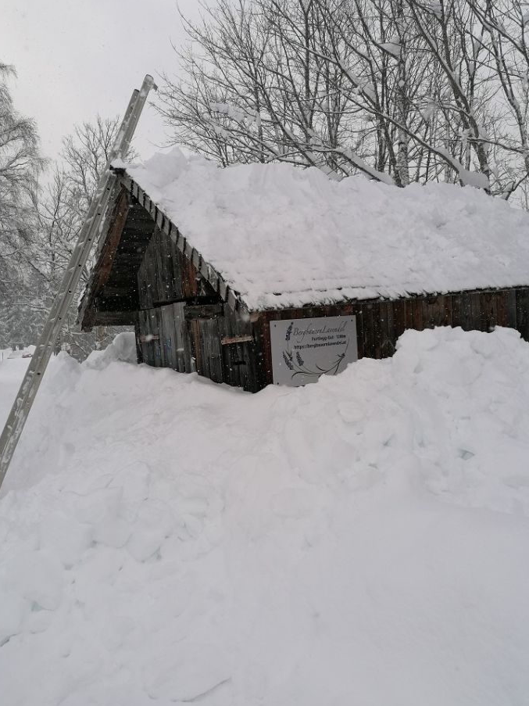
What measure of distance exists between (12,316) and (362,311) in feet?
193

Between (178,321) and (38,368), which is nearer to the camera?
(38,368)

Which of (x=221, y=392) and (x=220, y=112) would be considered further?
(x=220, y=112)

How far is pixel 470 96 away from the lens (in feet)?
48.6

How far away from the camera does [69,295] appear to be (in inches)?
287

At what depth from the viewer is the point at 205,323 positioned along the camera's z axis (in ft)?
28.0

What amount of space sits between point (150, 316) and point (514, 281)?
739cm

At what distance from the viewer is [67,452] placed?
712 centimetres

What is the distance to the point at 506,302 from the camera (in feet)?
30.3

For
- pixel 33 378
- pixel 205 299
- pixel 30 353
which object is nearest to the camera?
pixel 33 378

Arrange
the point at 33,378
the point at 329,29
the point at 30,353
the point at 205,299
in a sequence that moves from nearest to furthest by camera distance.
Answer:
the point at 33,378
the point at 205,299
the point at 329,29
the point at 30,353

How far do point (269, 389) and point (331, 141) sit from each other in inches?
556

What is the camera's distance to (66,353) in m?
12.3

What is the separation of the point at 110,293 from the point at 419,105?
1013 centimetres

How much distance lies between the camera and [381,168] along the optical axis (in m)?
17.8

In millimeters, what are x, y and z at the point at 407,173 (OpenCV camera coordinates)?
(4953, -6222, 16705)

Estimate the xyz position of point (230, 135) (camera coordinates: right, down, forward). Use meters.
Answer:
(-1.12, -7.03, 15.59)

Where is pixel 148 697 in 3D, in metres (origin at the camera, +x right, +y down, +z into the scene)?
(-0.78, 2.31, 3.14)

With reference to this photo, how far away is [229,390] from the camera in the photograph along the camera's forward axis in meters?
7.37

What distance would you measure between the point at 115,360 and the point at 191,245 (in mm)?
5698

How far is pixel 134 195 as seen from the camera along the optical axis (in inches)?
305

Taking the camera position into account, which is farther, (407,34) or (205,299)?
(407,34)

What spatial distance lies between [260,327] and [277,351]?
1.52 feet
